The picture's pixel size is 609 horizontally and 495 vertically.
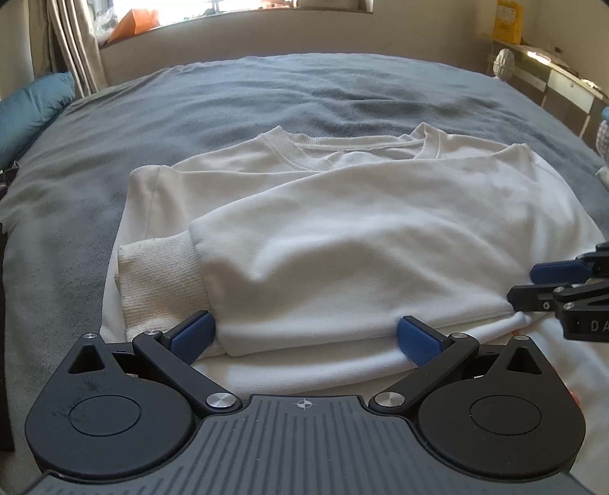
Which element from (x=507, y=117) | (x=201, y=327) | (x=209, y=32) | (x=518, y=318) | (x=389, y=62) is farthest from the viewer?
(x=209, y=32)

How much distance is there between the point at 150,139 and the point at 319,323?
1.056ft

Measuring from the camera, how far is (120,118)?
1.273 ft

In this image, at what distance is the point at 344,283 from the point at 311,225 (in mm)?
47

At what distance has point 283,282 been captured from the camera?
157mm

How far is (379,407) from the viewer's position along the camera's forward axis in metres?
0.06

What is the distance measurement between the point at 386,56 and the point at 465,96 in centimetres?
34.0

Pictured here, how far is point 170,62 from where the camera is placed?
3.571 feet

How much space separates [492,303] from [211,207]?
0.21 m

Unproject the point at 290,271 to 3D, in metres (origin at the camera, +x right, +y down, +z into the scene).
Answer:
(-0.008, 0.012, 0.160)

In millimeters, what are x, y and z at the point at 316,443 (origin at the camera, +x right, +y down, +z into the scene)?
(2, 38, 47)

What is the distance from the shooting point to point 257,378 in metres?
0.13

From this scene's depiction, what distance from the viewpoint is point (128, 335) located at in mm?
128

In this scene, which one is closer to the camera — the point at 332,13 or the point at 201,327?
the point at 201,327

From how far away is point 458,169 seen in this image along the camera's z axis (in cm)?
24.8

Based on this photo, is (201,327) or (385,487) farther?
(201,327)

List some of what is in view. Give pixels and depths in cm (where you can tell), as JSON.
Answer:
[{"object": "white sweatshirt", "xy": [343, 236], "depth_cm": 17.6}, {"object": "grey bed cover", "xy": [267, 91], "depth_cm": 39.5}, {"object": "shelf", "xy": [552, 76]}]

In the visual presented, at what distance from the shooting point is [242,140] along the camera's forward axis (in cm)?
29.2
